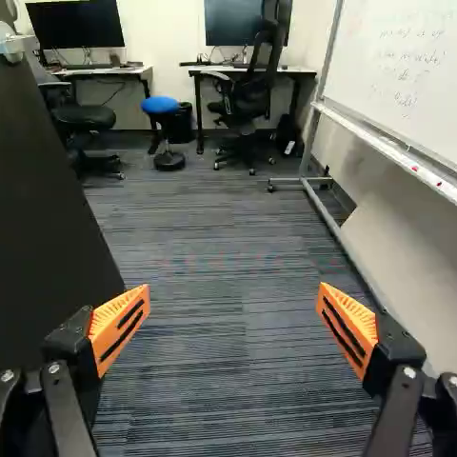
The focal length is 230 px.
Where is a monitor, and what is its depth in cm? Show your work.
Location: (63, 24)
Edge pixels: (33, 25), (120, 23)
Size in pixels = √((120 - 33)² + (25 - 23)²) = 87 px
True size ≈ 80.3 cm
Distance = focal length × true size / size in pixels = 230 × 80.3 / 87 = 212.3 cm
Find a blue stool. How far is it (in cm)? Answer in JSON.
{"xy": [158, 109], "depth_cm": 185.8}
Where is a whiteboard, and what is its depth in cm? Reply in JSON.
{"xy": [429, 69], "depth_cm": 74.0}
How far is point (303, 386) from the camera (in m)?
0.866
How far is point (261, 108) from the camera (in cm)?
197.0
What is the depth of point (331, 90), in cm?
137.4
